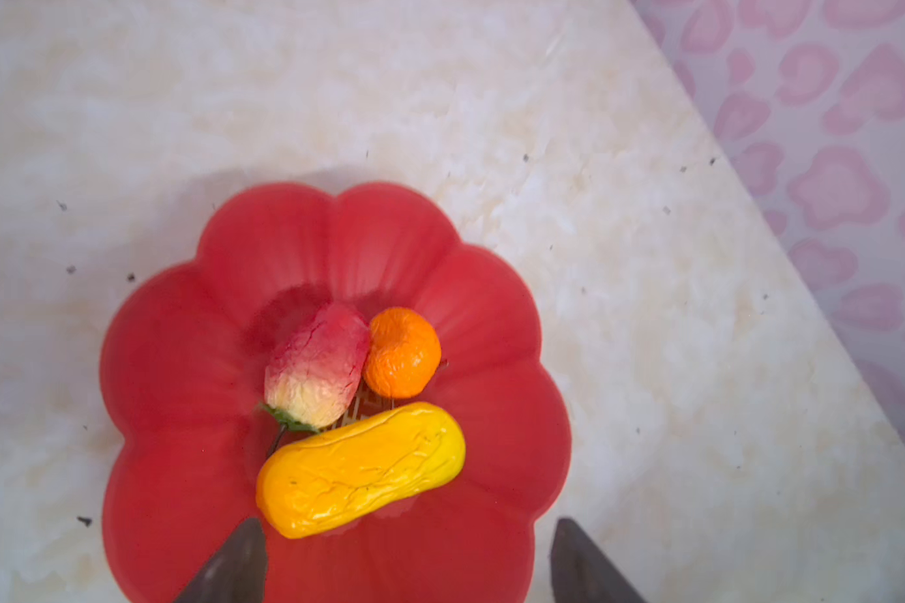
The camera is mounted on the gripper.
Compared with the yellow-orange elongated fruit at (361, 469), the fruit bowl at (147, 338) sits to the left in the photo.
the on-screen vertical direction for getting the fruit bowl at (147, 338) to the yellow-orange elongated fruit at (361, 469) is down
Sliding the small orange at (402, 352) over to the yellow-orange elongated fruit at (361, 469) would move it in the image in this vertical direction: down.
In the frame, the strawberry at (317, 367) relative to the fruit bowl at (147, 338) is on the right.
Moving the small orange at (402, 352) over to the fruit bowl at (147, 338) requires a horizontal shift in the frame to the left.
the on-screen vertical direction for getting the yellow-orange elongated fruit at (361, 469) to the strawberry at (317, 367) is up
